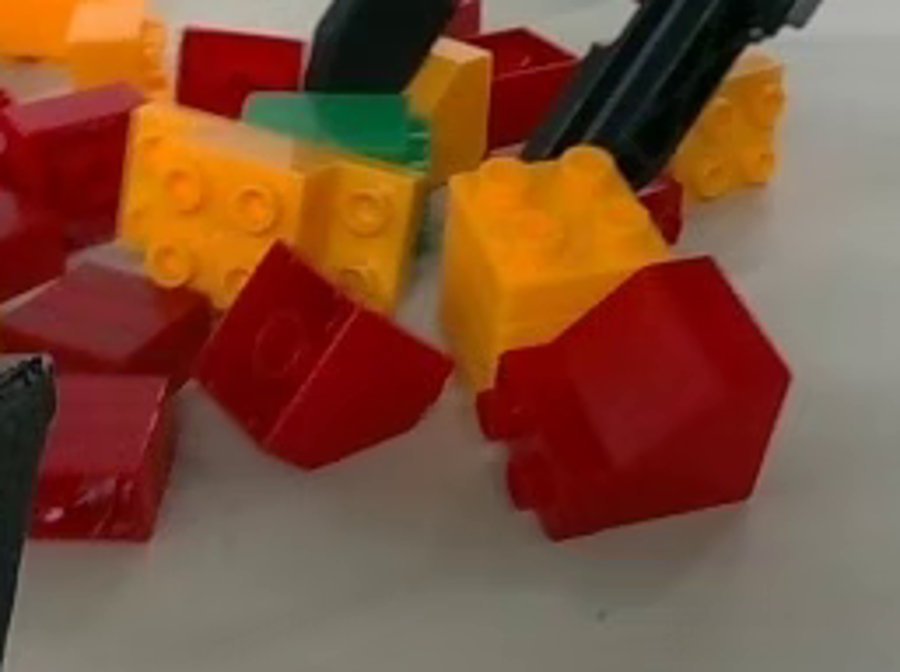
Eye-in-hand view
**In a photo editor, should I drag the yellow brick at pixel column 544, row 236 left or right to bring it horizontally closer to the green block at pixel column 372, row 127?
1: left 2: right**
1

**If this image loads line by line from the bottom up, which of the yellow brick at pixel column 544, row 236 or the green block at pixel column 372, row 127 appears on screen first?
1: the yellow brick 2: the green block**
1

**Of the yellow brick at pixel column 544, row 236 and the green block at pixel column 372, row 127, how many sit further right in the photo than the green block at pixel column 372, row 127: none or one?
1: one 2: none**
1

